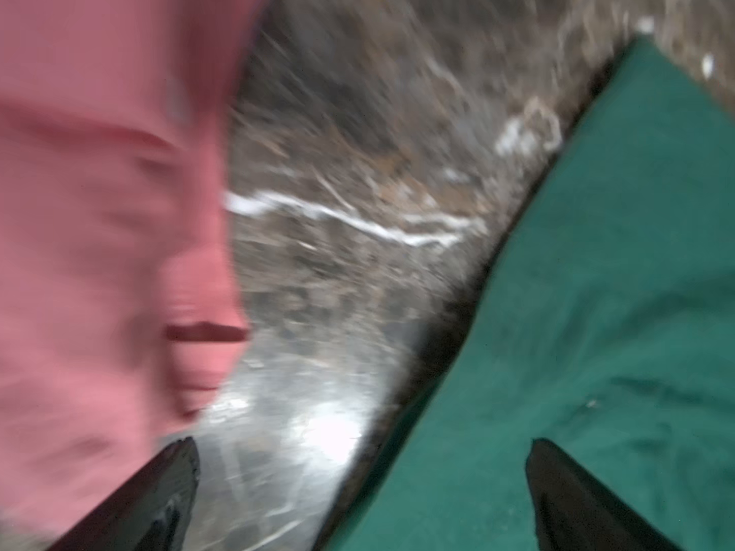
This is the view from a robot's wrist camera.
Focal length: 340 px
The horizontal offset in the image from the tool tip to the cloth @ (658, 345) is 15.0 centimetres to the right.
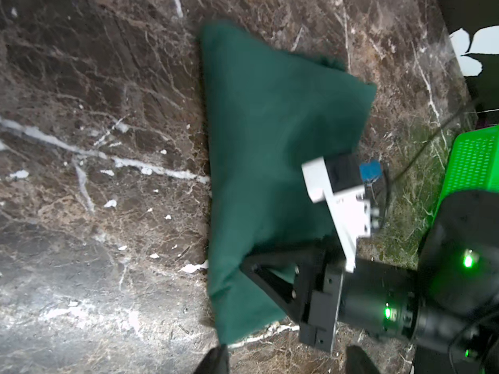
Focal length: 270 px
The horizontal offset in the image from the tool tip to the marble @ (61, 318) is 16.3 centimetres to the left.
